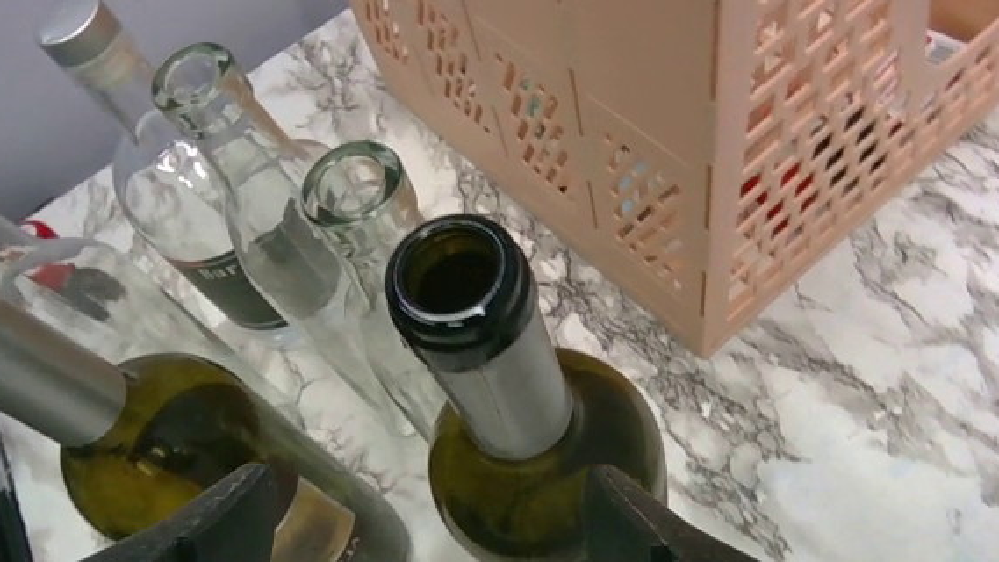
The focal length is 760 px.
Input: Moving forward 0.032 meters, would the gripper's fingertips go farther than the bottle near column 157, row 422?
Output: No
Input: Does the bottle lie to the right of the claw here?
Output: No
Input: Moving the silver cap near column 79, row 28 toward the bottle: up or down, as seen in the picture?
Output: Down
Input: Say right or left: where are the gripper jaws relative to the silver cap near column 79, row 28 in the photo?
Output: Right
